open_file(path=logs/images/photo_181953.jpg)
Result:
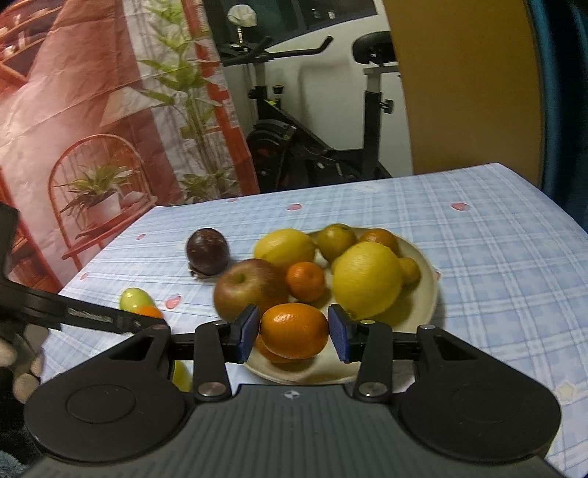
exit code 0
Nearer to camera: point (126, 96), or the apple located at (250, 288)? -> the apple located at (250, 288)
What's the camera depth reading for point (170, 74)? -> 877 mm
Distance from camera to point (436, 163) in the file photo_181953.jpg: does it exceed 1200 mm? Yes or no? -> no
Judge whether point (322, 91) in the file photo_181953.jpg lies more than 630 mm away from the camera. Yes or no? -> yes
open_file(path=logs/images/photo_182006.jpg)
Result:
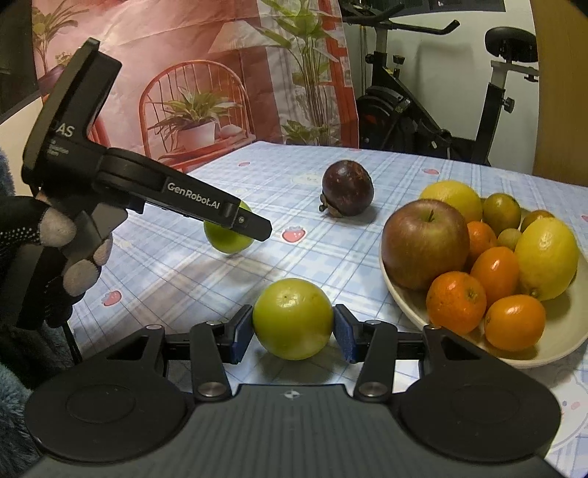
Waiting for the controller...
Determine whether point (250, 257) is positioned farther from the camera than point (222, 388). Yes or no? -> yes
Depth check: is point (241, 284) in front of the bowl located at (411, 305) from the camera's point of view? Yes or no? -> no
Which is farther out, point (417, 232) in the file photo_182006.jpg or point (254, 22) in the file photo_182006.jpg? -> point (254, 22) in the file photo_182006.jpg
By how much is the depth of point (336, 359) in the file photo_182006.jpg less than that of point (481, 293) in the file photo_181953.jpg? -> 44 mm
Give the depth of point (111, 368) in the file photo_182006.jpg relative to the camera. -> 56 mm
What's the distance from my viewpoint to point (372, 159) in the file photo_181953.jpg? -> 973 mm
